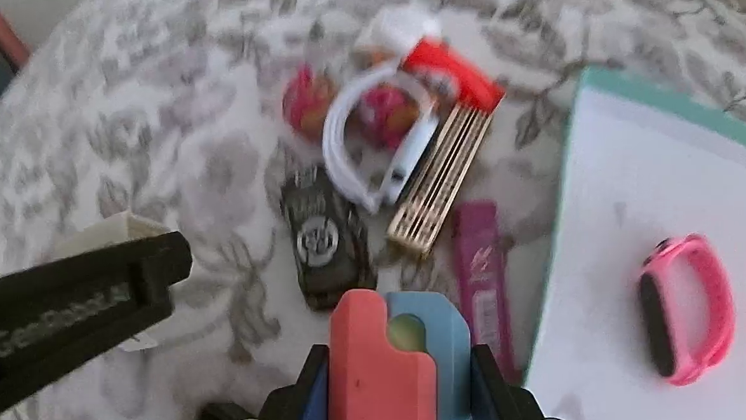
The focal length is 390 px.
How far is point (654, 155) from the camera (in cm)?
17.5
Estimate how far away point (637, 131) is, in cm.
18.2
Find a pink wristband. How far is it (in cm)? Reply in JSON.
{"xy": [679, 365], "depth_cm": 12.0}
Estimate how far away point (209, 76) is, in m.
0.251
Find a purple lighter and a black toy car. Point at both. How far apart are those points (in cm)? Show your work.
Purple lighter: at (478, 253), depth ≈ 16.3 cm
Black toy car: at (326, 227), depth ≈ 15.9 cm
Gap in the image plane ≈ 6.4 cm
Depth gap = 16.3 − 15.9 = 0.4 cm
Total distance = √(gap in the image plane² + depth gap²) = √(6.4² + 0.4²) = 6.4 cm
